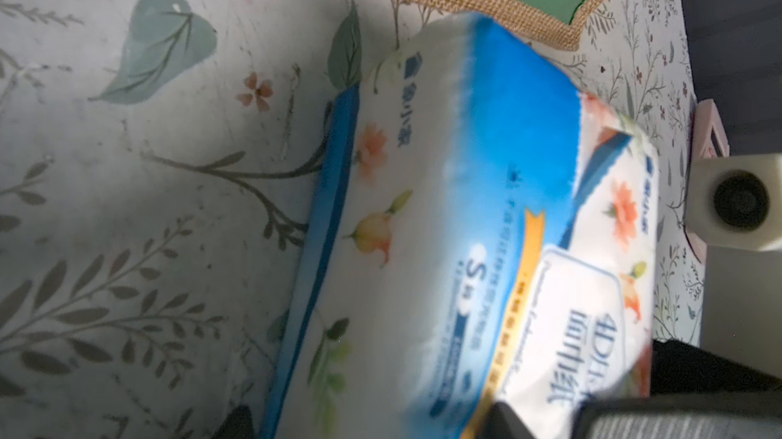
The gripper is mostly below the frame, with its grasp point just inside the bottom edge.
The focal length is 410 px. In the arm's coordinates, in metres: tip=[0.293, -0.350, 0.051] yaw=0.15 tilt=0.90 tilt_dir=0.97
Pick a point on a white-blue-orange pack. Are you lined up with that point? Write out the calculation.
White-blue-orange pack: pixel (475, 281)
Where the gripper would land, going straight down: (368, 424)
Error right in the image ≈ 0.007 m
Error up in the image ≈ 0.031 m
Image right, in the arm's axes = (cos(yaw), sin(yaw)) = (cos(0.15), sin(0.15)) = (0.989, 0.149)
Image up, in the arm's axes = (-sin(yaw), cos(yaw)) = (-0.149, 0.989)
Move = error right · image right + error up · image up = 0.007 · (0.989, 0.149) + 0.031 · (-0.149, 0.989) = (0.002, 0.032) m
Target = tip + move = (0.293, -0.350) + (0.002, 0.032) = (0.295, -0.318) m
Distance to move = √(0.002² + 0.032²) = 0.032 m
Lined up (within 0.02 m)? 0.032 ≥ 0.02, so no
